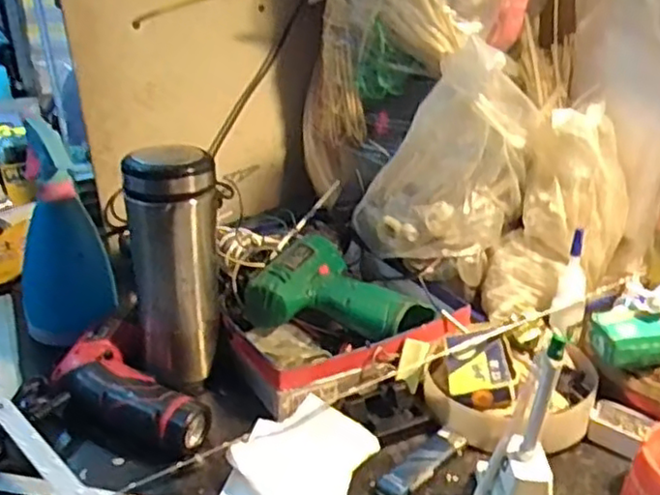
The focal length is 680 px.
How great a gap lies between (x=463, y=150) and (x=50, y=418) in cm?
40.8

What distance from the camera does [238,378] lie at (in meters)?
0.584

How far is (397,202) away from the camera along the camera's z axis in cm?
64.9

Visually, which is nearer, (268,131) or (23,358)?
(23,358)

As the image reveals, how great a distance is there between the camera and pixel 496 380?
511 millimetres

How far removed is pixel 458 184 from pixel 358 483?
28.0 cm

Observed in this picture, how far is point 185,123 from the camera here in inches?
29.76

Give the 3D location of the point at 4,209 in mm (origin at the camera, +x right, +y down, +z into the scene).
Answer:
(-365, -43, 763)

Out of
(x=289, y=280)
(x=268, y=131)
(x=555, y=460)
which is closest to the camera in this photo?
(x=555, y=460)

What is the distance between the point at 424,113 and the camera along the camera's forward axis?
0.612 meters

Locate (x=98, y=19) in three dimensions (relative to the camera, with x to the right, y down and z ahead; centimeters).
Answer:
(-22.8, -22.4, 67.0)

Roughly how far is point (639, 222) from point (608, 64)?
0.147 metres

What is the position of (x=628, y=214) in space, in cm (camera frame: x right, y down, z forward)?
(26.8, -3.0, 61.2)

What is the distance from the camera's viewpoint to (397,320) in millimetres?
560

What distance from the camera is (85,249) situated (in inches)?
25.34

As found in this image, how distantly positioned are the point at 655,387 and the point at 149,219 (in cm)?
40.1

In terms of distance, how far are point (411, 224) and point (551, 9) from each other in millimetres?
268

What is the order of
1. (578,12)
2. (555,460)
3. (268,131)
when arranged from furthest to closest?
(268,131)
(578,12)
(555,460)

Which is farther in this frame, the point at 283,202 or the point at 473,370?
the point at 283,202

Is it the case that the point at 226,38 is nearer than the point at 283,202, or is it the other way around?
the point at 226,38

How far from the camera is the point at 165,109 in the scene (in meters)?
0.737

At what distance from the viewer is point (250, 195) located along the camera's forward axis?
835 mm
